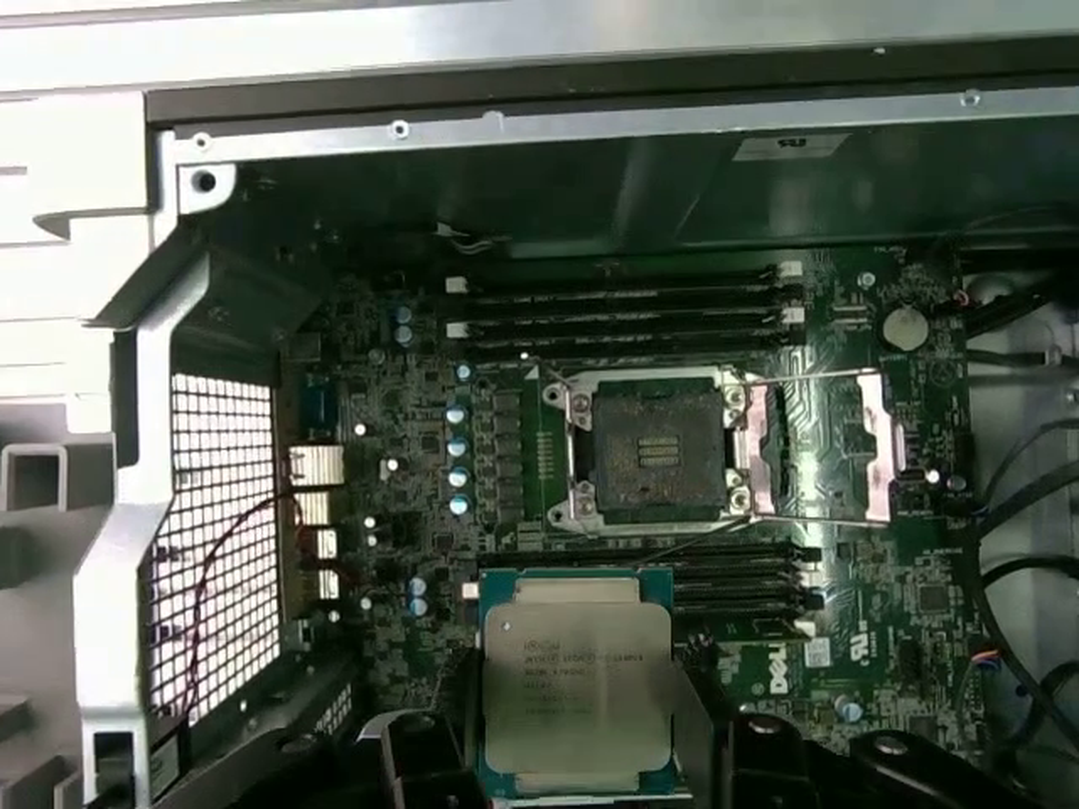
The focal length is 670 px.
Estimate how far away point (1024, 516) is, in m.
0.32
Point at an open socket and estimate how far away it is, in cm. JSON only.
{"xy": [653, 445], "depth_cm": 30.6}
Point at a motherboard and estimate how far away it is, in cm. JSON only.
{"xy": [422, 506], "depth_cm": 31.2}
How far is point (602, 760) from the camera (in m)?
0.15
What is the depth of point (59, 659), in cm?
32.9
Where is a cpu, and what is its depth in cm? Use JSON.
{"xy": [575, 685], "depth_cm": 15.1}
